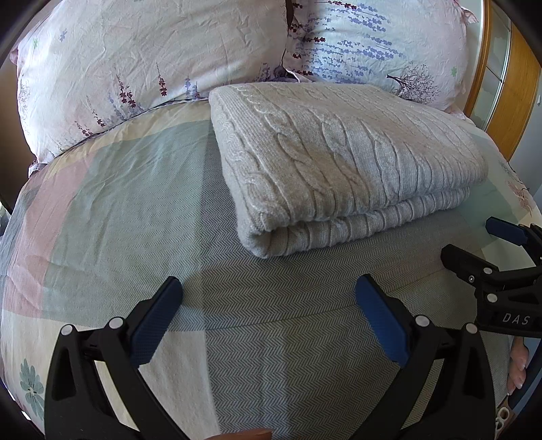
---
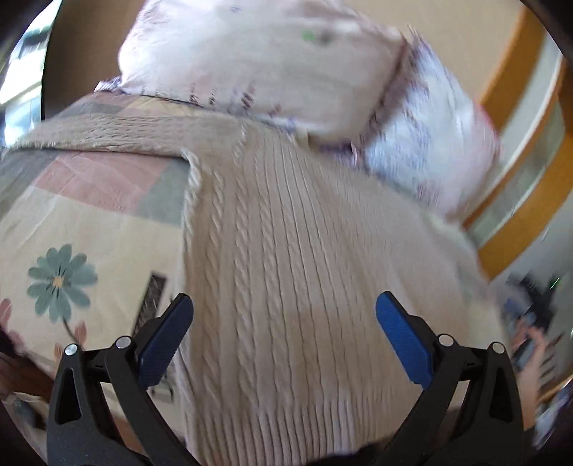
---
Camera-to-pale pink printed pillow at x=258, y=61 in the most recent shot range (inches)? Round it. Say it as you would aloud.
eleven inches
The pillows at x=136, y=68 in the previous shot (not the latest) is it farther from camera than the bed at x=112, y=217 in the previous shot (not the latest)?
yes
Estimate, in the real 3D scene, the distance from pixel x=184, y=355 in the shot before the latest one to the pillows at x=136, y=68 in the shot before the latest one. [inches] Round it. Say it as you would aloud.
twelve inches
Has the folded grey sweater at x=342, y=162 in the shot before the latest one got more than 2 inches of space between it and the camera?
yes
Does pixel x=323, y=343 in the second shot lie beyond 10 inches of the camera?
no
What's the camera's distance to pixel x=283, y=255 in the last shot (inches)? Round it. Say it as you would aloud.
seven inches
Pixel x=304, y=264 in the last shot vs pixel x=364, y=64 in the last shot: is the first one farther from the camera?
no
